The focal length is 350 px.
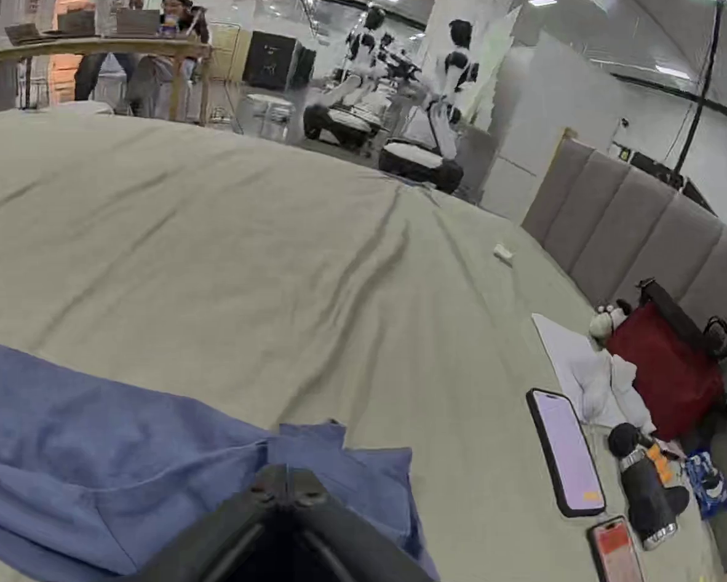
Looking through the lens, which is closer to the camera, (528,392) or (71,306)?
(71,306)

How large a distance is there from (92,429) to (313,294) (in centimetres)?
26.6

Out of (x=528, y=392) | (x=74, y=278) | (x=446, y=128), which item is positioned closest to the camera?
(x=74, y=278)

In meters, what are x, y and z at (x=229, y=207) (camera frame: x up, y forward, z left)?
(0.130, 0.497, 0.199)

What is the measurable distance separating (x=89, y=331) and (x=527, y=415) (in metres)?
0.451

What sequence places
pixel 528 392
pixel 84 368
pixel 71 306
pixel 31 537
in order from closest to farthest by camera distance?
pixel 31 537 < pixel 84 368 < pixel 71 306 < pixel 528 392

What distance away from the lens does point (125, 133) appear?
67.0cm

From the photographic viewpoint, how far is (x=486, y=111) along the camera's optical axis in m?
3.069

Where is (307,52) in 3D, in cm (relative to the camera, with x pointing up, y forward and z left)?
(513.5, 638.4, 94.5)

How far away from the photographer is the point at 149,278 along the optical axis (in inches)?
12.27

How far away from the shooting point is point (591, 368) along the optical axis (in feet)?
1.487

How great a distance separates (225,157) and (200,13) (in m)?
1.632

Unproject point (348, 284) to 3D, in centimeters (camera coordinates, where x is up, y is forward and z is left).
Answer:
(0.8, 43.1, 1.8)

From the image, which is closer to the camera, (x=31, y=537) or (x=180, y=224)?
(x=31, y=537)

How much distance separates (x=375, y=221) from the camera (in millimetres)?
642

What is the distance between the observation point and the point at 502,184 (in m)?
2.919

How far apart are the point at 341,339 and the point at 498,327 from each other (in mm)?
261

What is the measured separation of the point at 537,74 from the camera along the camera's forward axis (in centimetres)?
237.8

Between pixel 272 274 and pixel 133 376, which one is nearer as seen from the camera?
pixel 133 376

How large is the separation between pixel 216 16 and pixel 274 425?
8708mm

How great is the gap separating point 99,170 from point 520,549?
30.58 inches

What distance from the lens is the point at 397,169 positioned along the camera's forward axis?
280.3 centimetres

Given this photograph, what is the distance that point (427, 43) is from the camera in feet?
15.318
